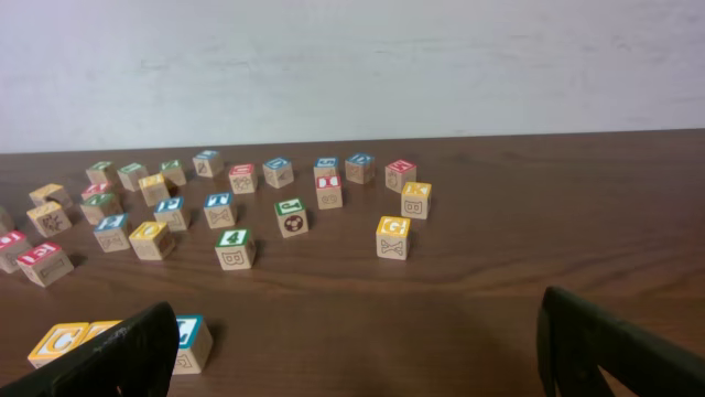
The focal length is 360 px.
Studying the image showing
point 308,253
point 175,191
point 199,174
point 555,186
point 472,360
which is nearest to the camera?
point 472,360

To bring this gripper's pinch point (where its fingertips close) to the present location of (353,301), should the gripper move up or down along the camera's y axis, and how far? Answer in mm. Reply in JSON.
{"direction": "down", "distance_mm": 57}

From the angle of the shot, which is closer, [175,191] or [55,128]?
[175,191]

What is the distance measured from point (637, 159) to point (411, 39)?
36.1cm

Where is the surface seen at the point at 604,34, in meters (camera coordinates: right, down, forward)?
(0.370, -0.235, 0.513)

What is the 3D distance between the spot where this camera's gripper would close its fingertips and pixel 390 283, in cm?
24.1

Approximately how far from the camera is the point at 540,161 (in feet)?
1.663

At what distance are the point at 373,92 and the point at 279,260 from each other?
1.106ft

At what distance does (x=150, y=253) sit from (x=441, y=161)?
0.395 meters

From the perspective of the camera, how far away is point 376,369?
257 millimetres

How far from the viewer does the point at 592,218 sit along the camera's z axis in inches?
15.21

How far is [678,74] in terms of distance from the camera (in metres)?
0.533

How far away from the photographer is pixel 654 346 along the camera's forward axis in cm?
6.2

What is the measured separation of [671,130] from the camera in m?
0.564

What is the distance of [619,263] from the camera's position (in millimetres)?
327

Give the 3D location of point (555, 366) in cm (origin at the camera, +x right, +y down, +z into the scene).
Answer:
(5.1, 4.2, 8.7)

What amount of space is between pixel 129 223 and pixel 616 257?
1.686 ft

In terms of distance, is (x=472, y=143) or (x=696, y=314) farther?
(x=472, y=143)

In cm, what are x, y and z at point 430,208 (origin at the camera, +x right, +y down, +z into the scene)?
(9.7, 1.4, 42.6)

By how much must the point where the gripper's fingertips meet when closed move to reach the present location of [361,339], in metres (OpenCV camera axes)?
(0.010, 0.077, 0.185)

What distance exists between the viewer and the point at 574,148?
53.7 centimetres

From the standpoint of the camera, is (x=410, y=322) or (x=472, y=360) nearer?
(x=472, y=360)

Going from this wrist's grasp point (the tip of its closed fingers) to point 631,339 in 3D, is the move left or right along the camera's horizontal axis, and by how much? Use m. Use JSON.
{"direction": "right", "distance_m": 0.052}

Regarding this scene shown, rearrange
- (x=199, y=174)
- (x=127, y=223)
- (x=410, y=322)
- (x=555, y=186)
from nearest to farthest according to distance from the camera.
1. (x=410, y=322)
2. (x=127, y=223)
3. (x=555, y=186)
4. (x=199, y=174)

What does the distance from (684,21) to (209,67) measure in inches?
27.66

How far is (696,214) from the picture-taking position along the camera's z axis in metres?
0.380

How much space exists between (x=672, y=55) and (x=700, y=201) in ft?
0.844
